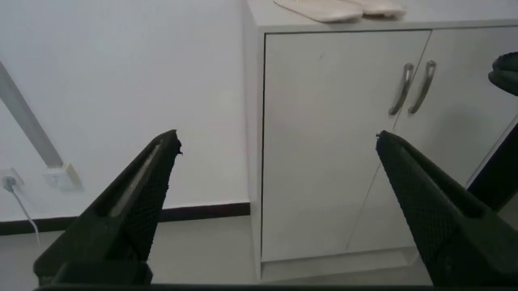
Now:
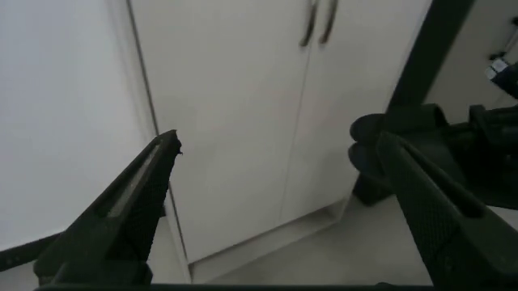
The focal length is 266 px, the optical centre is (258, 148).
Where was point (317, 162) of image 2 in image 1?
[392, 206]
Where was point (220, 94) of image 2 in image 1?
[317, 144]
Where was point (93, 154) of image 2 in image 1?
[210, 159]
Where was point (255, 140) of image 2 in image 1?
[337, 179]
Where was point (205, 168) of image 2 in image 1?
[294, 193]
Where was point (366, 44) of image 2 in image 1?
[457, 115]
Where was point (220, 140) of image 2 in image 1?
[310, 175]
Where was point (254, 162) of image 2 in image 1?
[333, 196]
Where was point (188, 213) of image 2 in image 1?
[273, 224]
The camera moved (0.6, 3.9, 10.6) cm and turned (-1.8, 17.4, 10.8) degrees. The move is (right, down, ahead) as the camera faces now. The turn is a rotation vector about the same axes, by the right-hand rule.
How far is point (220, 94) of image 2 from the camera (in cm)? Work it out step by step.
In image 1: (317, 144)
Lens distortion: small
Without the rotation = (317, 144) rotated by (1.8, -17.4, -10.8) degrees = (233, 133)
Shift in y = 133 - 94 = 39 px
Pixels from centre = 133 - 148 = -15 px
Depth = (focal length * move down - pixels from centre * move ahead) / shift = (266 * 3.9 - (-15) * 10.6) / 39 = (1037.4 - (-159)) / 39 = 1196.4 / 39 = 30.7 cm
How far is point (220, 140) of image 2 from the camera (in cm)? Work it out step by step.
In image 1: (310, 175)
Lens distortion: small
Without the rotation = (310, 175) rotated by (1.8, -17.4, -10.8) degrees = (232, 164)
Shift in y = 164 - 140 = 24 px
Pixels from centre = 164 - 148 = 16 px
Depth = (focal length * move down - pixels from centre * move ahead) / shift = (266 * 3.9 - 16 * 10.6) / 24 = (1037.4 - 169.6) / 24 = 867.8 / 24 = 36.2 cm
